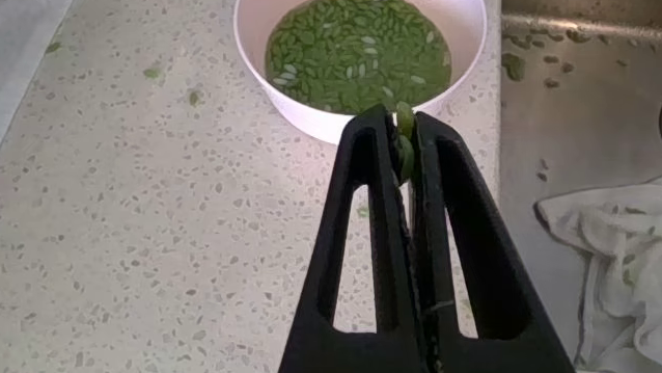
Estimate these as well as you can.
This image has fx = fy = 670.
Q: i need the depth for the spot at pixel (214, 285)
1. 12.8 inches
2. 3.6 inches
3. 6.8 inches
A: 1.
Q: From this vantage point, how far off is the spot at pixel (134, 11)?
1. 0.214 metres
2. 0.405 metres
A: 2.
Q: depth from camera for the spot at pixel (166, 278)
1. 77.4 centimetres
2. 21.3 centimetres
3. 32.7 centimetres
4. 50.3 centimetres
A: 3.
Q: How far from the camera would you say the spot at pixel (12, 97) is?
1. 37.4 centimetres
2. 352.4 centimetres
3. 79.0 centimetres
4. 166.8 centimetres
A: 1.
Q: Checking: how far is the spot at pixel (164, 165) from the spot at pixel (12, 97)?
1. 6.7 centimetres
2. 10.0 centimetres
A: 2.
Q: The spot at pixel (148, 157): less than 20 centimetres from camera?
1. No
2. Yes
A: 1.
